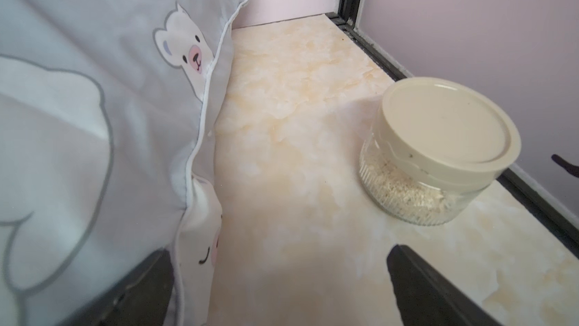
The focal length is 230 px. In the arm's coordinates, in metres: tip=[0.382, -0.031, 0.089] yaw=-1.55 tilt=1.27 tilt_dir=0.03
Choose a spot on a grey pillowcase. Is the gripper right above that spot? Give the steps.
Grey pillowcase: pixel (102, 8)
Spot straight below the gripper: (288, 312)
Gap right in the image: about -0.107 m
Gap up in the image: about 0.113 m
Image right, in the arm's axes = (cos(yaw), sin(yaw)) = (cos(-1.55), sin(-1.55)) = (0.021, -1.000)
Image up, in the arm's axes = (-sin(yaw), cos(yaw)) = (1.000, 0.021)
Move = gap right * image right + gap up * image up = -0.107 * (0.021, -1.000) + 0.113 * (1.000, 0.021) = (0.111, 0.109) m
Target = tip + move = (0.382, -0.031) + (0.111, 0.109) = (0.493, 0.078) m
Length of the move = sqrt(0.111^2 + 0.109^2) = 0.156 m
Lined up (within 0.02 m)? 0.156 >= 0.02, so no
